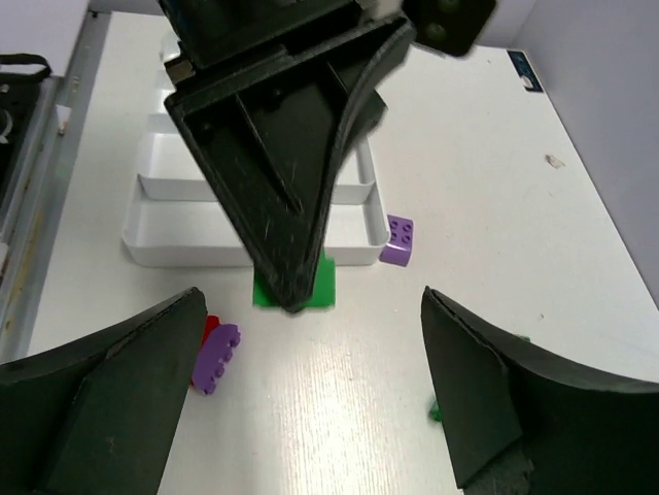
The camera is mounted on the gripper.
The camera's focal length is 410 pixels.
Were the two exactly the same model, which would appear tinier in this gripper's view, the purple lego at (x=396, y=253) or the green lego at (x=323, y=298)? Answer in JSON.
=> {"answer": "the purple lego"}
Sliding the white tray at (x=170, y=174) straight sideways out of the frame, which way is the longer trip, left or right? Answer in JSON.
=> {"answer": "right"}
